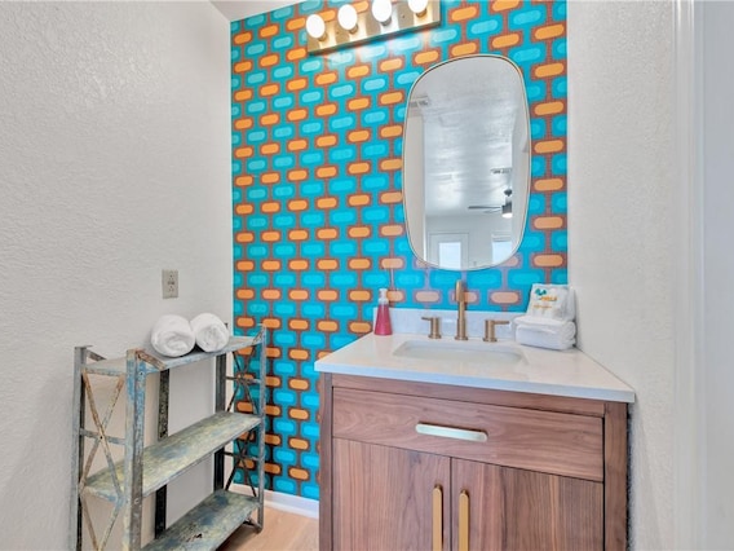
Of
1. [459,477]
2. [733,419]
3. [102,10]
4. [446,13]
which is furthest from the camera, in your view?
[446,13]

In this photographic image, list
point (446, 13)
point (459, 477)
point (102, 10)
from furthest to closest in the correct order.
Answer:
point (446, 13) > point (102, 10) > point (459, 477)

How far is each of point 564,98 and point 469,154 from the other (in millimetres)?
367

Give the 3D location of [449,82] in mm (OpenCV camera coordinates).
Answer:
(338, -788, 1295)

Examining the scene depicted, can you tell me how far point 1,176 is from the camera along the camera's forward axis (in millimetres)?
842

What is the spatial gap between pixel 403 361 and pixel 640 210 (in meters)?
0.67

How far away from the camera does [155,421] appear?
1.26 meters

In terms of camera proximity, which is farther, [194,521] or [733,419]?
[194,521]

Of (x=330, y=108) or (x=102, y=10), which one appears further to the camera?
(x=330, y=108)

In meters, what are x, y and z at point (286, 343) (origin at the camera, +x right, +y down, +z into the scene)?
(-0.38, 0.32, 1.54)

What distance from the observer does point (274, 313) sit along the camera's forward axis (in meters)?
1.57

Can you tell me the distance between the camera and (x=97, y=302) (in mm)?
1064

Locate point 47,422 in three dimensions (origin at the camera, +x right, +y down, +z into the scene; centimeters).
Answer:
(-90, 42, 94)

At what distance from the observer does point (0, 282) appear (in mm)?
838

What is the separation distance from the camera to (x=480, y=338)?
1230 mm

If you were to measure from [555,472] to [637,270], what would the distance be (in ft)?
1.61

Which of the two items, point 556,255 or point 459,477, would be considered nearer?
point 459,477

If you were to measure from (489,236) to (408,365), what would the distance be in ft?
2.17

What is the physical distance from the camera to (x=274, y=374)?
5.11ft

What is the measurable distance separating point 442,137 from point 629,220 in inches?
32.6

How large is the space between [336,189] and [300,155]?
9.9 inches

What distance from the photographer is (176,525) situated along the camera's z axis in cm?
123

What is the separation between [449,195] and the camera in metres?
1.31
